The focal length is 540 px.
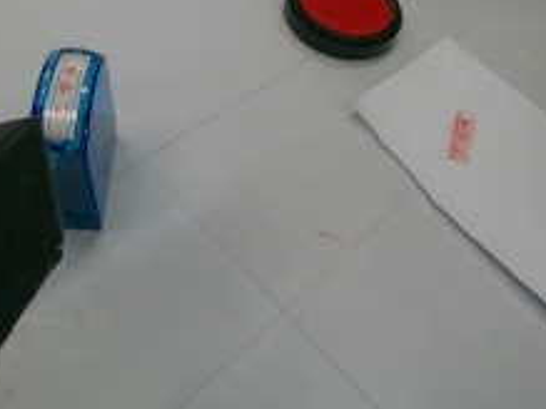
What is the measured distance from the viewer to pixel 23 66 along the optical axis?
25.7cm

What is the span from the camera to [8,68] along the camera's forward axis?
0.25 meters

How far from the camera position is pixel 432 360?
0.22 metres

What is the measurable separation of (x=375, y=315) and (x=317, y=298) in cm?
2.5

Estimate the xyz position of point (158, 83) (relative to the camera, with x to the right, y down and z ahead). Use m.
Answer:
(-0.056, -0.059, 0.266)

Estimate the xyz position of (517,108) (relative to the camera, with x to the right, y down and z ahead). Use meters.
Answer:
(0.141, -0.055, 0.305)

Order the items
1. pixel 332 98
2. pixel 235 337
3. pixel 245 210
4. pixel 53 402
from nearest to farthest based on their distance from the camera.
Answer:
pixel 53 402 → pixel 235 337 → pixel 245 210 → pixel 332 98

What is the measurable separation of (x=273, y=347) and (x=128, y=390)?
54 millimetres

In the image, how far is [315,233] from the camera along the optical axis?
239 millimetres

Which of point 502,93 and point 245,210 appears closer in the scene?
point 245,210

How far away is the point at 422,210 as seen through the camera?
0.841ft

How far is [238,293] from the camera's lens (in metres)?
0.22

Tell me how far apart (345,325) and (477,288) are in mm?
66

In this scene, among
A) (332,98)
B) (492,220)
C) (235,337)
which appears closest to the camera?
(235,337)

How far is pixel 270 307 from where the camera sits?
0.22 m

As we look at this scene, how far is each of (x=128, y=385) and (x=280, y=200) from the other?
99 mm

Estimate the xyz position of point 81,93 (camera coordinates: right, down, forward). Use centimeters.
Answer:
(-6.6, -3.8, 18.6)

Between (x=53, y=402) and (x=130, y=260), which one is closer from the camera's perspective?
(x=53, y=402)

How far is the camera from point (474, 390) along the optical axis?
0.708ft

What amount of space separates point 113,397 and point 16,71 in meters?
0.16

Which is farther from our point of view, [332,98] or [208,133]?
[332,98]

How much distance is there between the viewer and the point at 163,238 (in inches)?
8.85

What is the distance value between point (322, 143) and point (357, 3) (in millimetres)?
99
